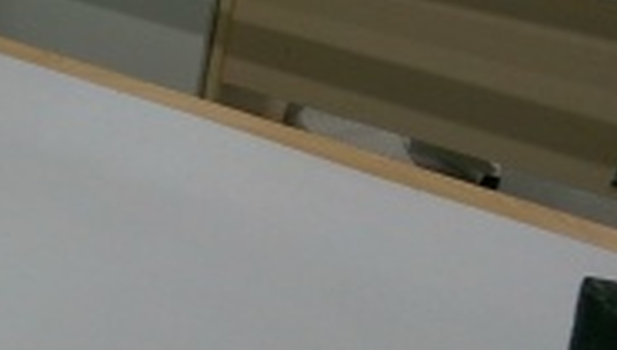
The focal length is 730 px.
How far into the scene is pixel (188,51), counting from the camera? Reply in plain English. Pixel (188,51) appears at a camera distance of 157 centimeters.
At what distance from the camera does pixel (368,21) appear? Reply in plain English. Pixel (368,21) appears at a camera distance of 147 centimeters.
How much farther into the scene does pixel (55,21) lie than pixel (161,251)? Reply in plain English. Taking pixel (161,251) as the reference, pixel (55,21) is farther away by 134 centimeters.
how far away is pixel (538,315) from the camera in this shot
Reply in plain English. Looking through the camera, pixel (538,315) is about 33 centimeters away.
